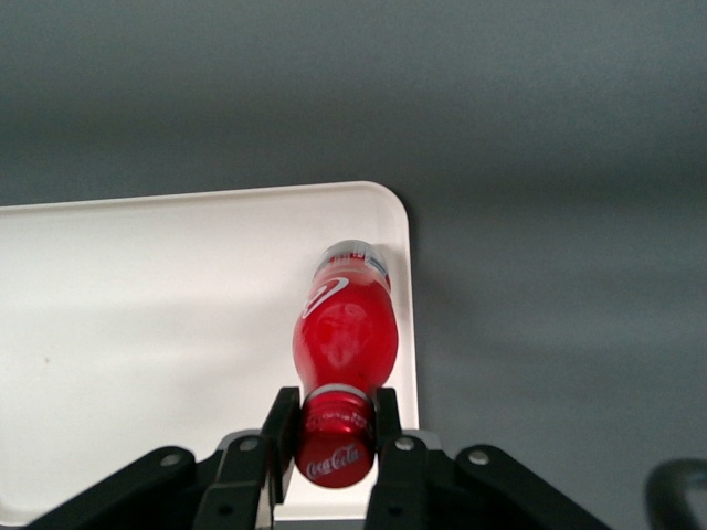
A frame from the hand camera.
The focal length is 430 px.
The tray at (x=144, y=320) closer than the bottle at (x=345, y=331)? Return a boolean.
False

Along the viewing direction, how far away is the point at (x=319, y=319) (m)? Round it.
0.18 metres

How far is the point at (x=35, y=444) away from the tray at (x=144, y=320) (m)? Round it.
0.15 metres

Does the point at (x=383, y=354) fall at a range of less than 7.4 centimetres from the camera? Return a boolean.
False

